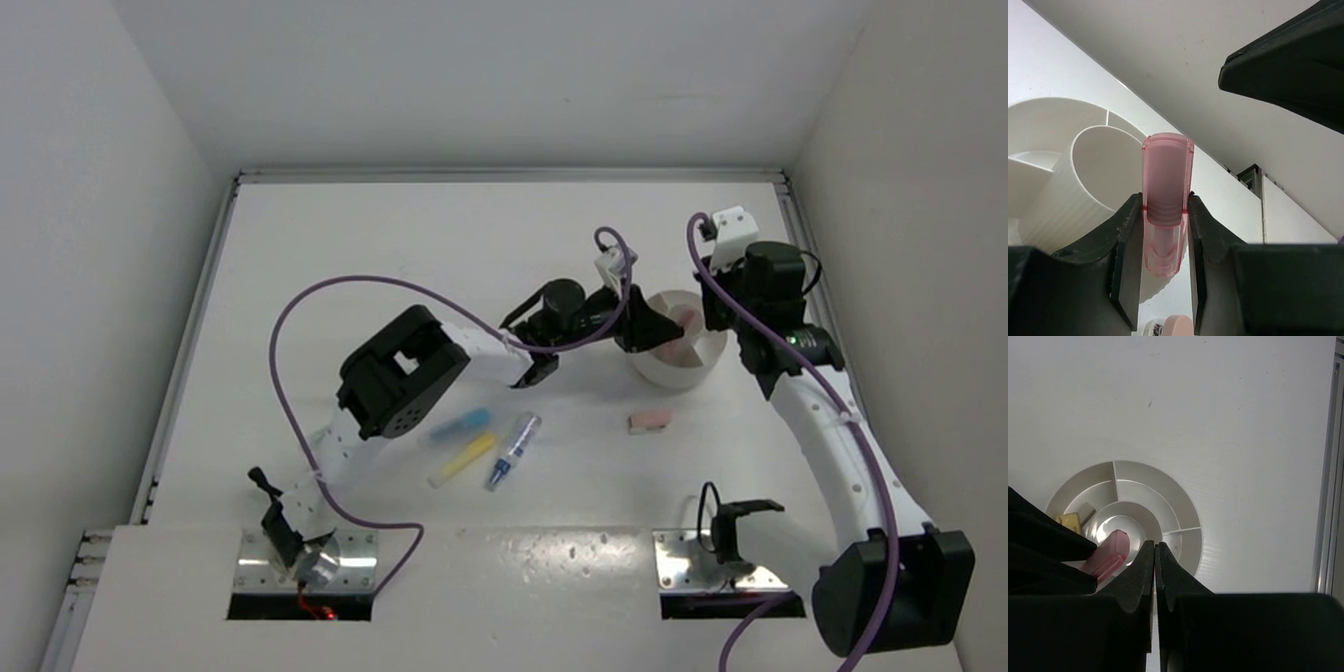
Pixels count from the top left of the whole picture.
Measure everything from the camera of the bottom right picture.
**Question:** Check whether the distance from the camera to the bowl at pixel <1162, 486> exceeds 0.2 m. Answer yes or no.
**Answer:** yes

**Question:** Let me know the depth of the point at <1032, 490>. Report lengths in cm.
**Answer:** About 31.7 cm from the camera.

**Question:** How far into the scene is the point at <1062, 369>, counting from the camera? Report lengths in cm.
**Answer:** It's about 34.9 cm away.

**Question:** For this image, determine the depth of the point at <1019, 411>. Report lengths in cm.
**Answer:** Maybe 32.7 cm.

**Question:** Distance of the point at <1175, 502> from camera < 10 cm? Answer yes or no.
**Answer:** no

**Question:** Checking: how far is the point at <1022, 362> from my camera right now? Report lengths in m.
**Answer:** 0.338 m.

